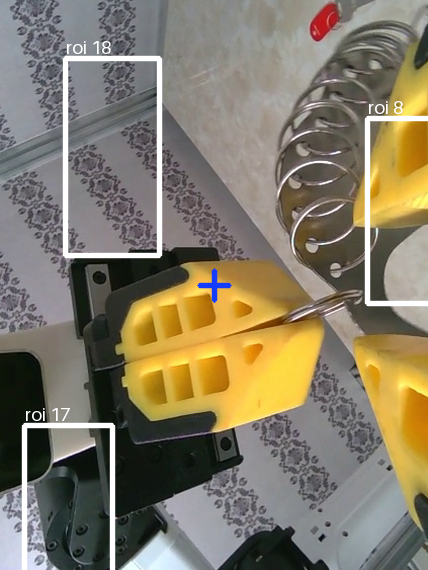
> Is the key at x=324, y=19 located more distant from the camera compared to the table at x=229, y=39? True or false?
False
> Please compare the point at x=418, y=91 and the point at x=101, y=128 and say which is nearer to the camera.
The point at x=418, y=91
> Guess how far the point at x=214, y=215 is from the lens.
Approximately 0.860 m
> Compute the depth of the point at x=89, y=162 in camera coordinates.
Approximately 0.835 m
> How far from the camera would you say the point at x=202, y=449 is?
Approximately 0.164 m
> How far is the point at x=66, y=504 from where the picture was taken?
Approximately 0.216 m
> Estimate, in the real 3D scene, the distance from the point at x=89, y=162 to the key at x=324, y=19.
Approximately 0.558 m
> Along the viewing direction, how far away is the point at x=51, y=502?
Approximately 0.225 m
